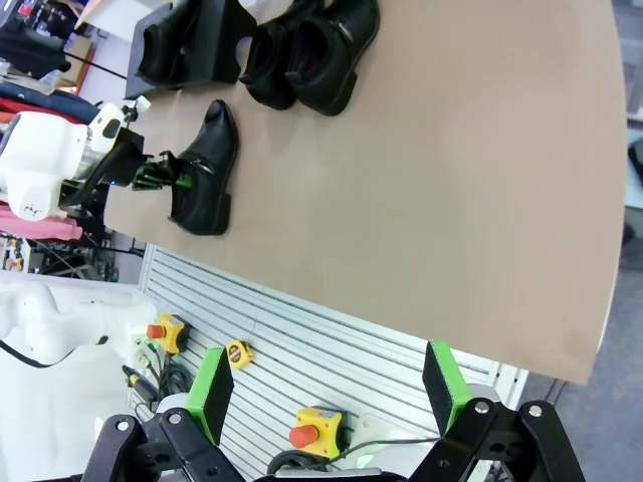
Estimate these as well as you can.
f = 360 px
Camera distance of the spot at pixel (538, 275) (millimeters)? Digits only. 357
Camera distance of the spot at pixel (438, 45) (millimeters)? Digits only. 448
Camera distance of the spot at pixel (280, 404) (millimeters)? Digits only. 700
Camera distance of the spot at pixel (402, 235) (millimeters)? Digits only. 456
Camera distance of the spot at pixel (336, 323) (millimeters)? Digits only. 651
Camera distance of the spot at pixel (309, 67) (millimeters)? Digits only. 488
